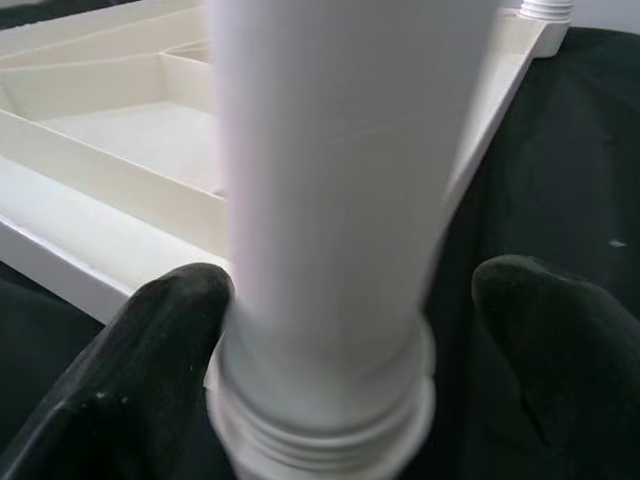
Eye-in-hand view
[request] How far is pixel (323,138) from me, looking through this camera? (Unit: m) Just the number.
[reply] 0.059
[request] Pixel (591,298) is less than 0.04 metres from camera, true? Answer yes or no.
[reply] No.
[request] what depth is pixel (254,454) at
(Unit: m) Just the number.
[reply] 0.082
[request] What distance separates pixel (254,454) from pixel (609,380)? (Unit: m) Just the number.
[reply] 0.062
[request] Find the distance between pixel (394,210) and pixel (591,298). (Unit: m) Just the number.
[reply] 0.036
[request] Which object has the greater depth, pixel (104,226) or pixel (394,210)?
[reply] pixel (104,226)
